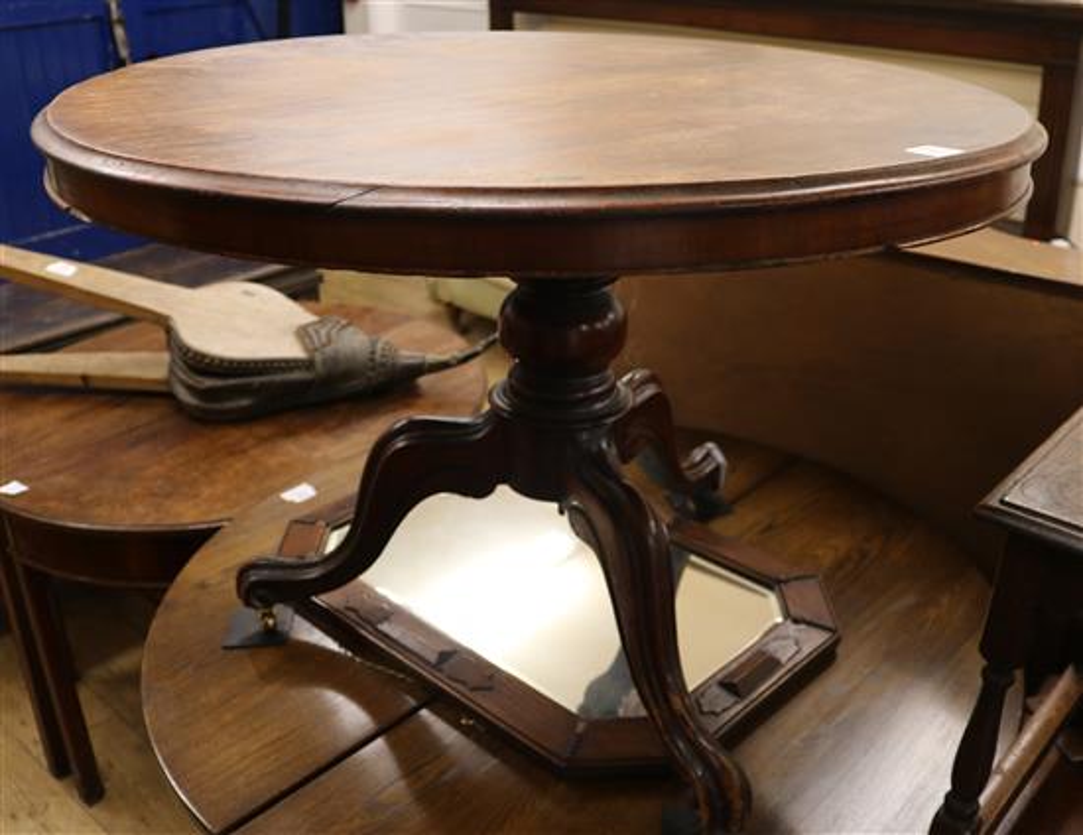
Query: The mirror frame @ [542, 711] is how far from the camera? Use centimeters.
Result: Looks like 216.1 centimeters.
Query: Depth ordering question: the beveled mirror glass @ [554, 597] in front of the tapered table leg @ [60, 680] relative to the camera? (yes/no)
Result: yes
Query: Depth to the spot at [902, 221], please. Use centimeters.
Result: Around 173.6 centimeters.
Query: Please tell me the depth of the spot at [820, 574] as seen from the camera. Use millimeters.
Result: Approximately 2472 millimeters.
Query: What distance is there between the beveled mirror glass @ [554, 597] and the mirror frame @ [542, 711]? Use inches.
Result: Roughly 11.4 inches in a straight line.
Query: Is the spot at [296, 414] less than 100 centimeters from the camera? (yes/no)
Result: no
